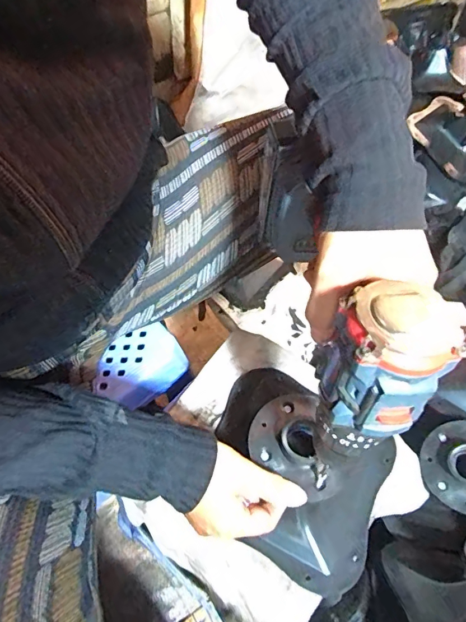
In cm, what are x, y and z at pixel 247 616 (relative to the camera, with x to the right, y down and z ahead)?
(1.3, 27.7, 39.7)

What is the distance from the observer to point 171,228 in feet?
1.565

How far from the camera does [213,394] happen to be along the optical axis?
0.508 meters

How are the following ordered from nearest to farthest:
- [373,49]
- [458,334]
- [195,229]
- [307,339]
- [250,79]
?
[458,334] < [373,49] < [195,229] < [307,339] < [250,79]

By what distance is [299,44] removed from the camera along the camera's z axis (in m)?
0.274

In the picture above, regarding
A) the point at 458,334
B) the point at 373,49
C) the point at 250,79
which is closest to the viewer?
the point at 458,334

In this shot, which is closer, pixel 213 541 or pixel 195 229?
pixel 213 541

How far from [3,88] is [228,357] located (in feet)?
1.325

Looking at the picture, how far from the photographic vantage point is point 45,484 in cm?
30.6

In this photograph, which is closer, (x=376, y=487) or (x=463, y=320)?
(x=463, y=320)

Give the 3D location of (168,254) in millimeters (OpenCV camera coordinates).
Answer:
(-70, -62, 481)

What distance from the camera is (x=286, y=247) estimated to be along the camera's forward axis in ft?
1.180

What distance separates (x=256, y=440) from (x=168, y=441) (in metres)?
0.102

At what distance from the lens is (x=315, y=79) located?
260 mm

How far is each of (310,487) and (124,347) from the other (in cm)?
28.1

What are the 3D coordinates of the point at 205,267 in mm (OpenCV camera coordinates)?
(-31, -51, 504)

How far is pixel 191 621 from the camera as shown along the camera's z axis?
595 mm

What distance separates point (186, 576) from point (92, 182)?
519mm

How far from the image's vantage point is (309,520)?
1.372 ft

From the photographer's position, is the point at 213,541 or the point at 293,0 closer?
the point at 293,0

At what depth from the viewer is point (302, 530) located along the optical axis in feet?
1.364

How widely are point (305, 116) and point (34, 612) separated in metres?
0.342

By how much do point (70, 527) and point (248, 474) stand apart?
0.456ft
